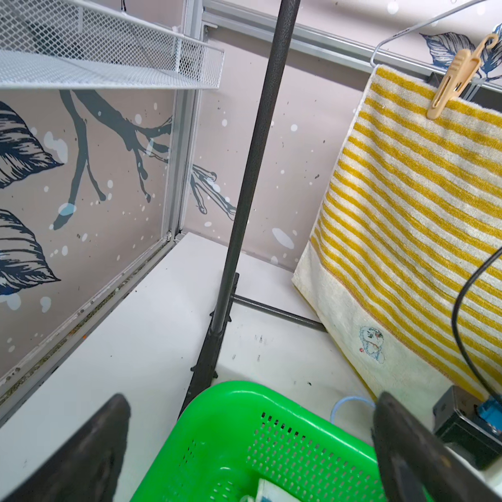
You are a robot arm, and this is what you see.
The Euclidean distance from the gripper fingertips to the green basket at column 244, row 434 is 24.4 centimetres.
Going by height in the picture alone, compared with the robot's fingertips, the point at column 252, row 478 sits lower.
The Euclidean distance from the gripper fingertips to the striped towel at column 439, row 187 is 30.0 centimetres.
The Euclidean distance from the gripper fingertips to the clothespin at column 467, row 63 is 35.2 centimetres.
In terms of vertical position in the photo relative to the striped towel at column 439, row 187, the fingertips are further down.
